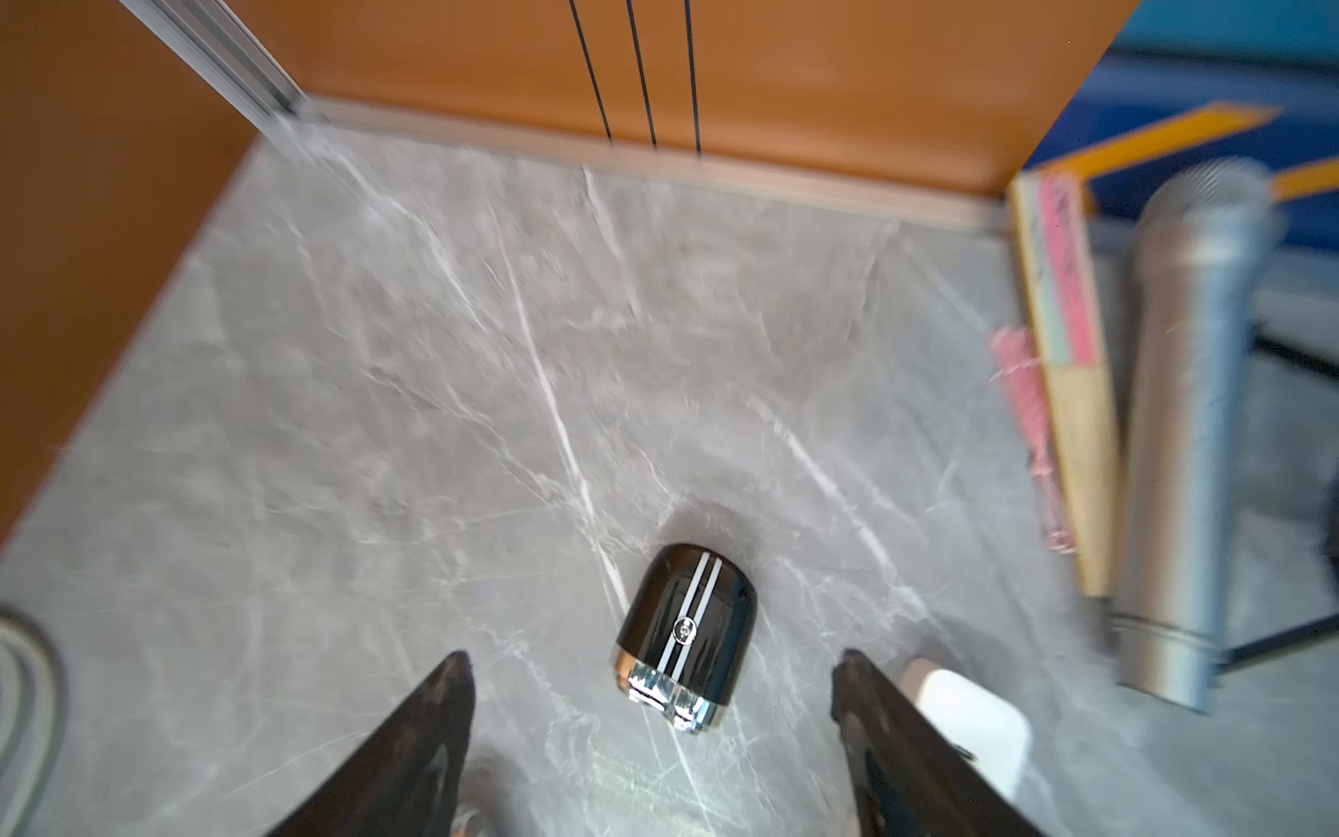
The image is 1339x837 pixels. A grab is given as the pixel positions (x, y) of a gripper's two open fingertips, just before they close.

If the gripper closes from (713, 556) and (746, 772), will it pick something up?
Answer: No

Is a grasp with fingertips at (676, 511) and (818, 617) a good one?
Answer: No

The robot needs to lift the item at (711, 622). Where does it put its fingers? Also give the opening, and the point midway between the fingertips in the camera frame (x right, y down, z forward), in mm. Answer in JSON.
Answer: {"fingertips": [[621, 587], [765, 670]], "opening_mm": 79, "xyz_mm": [18, 101, 234]}

